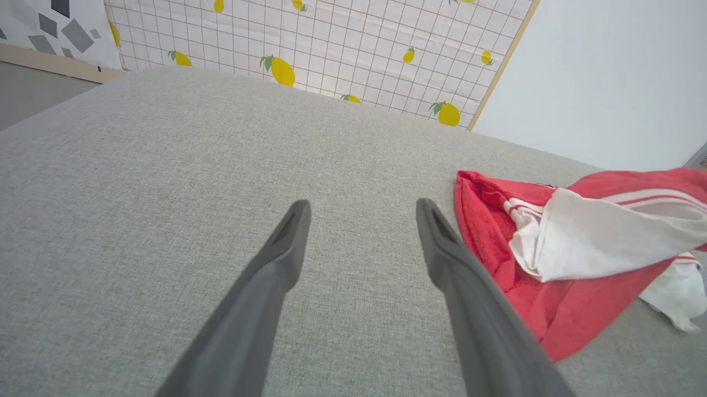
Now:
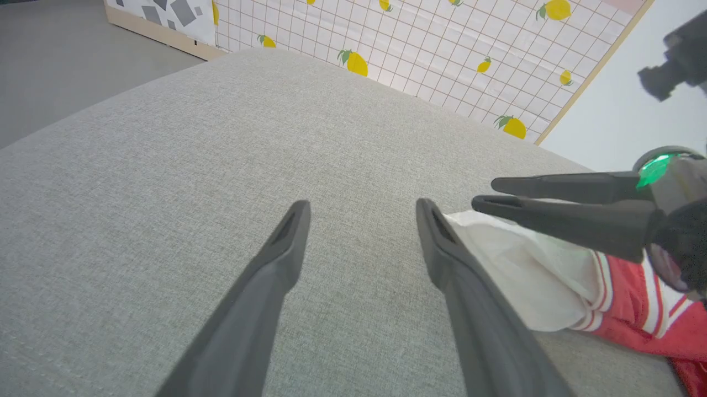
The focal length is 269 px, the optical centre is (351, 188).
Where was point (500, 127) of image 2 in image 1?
[435, 113]
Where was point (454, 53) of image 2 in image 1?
[377, 46]
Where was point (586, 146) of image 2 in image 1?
[517, 119]
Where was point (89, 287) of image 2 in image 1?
out of view
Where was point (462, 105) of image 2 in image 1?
[395, 97]
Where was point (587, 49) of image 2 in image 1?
[502, 27]
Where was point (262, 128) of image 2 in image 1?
[132, 167]
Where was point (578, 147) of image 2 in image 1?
[510, 121]
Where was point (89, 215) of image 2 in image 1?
out of view
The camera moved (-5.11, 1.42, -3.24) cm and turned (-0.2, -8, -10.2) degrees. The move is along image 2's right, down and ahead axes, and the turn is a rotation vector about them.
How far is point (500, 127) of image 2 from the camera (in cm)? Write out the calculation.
Same point in image 1: (435, 113)
Lens distortion: small
With the camera's turn undone = (435, 113) rotated by (0.2, 8, 10.2) degrees = (491, 128)
Parallax in x = 491 - 500 = -9 px, too small to triangulate
Estimated depth ≈ 91.0 cm
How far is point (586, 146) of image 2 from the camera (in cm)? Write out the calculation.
Same point in image 1: (517, 119)
Lens distortion: too large to triangulate
Estimated depth ≈ 102.6 cm
